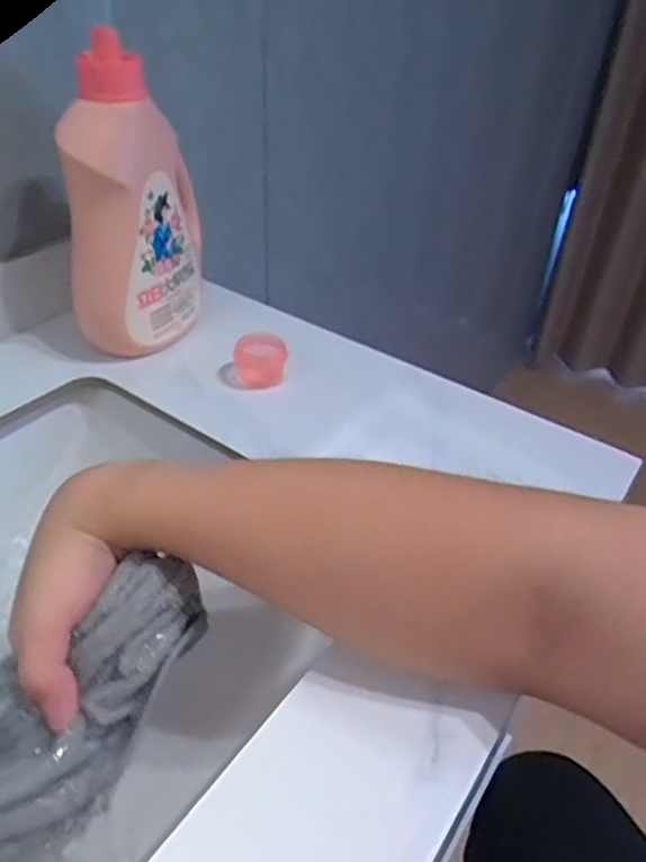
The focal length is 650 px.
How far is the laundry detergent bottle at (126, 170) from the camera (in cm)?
51.0
